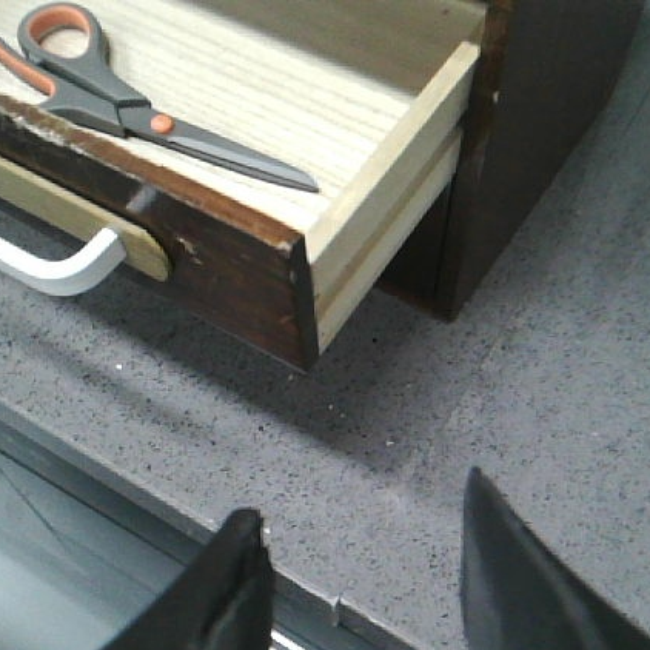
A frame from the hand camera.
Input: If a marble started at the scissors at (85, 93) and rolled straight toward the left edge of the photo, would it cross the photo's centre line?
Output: no
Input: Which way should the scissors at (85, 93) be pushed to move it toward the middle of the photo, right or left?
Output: right
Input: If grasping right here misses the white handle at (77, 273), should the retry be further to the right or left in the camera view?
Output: left
